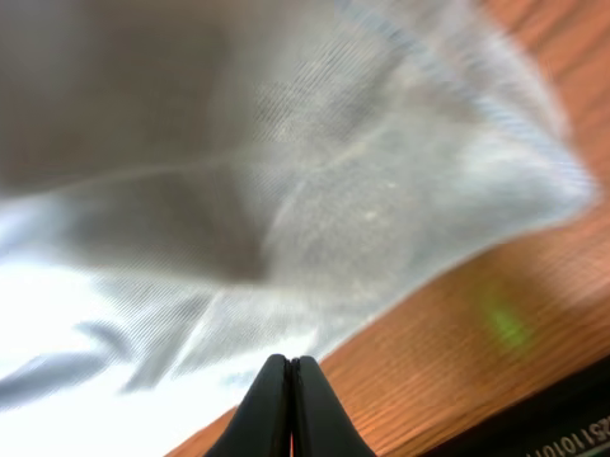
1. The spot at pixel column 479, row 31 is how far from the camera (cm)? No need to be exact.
9 cm.
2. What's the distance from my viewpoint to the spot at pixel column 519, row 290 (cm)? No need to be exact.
14 cm.
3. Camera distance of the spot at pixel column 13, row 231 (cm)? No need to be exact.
I'd estimate 10 cm.
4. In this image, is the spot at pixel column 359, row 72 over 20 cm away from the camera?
No.
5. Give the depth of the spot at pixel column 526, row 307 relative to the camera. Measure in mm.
Maybe 149 mm.
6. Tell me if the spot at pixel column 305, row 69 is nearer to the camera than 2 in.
No.
